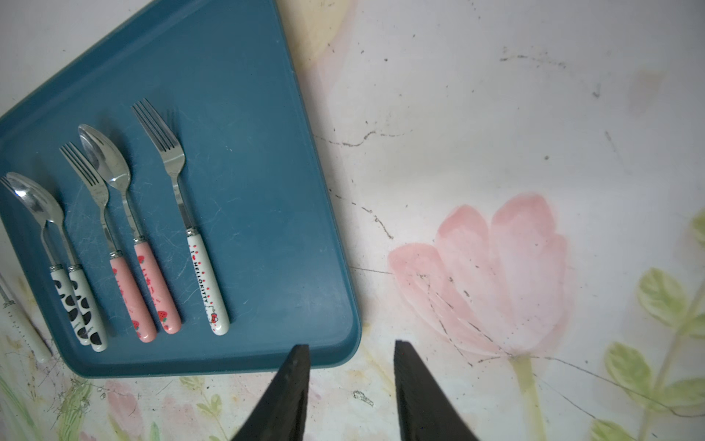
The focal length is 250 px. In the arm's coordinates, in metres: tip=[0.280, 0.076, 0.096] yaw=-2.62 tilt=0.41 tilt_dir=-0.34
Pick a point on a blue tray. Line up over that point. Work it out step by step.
Blue tray: at (199, 56)
Spot straight below the gripper: (383, 275)
Error right in the image ≈ -0.138 m
Error up in the image ≈ 0.145 m
Image right, in the arm's axes = (cos(yaw), sin(yaw)) = (cos(-2.62), sin(-2.62)) = (-0.867, -0.498)
Image up, in the arm's axes = (-sin(yaw), cos(yaw)) = (0.498, -0.867)
Move = error right × image right + error up × image up = -0.138 × (-0.867, -0.498) + 0.145 × (0.498, -0.867) = (0.192, -0.057) m
New position = tip + move = (0.280, 0.076) + (0.192, -0.057) = (0.472, 0.019) m
Length of the move = √(0.192² + (-0.057)²) = 0.200 m
Lined up before moving (within 0.02 m)? 0.200 ≥ 0.02, so no
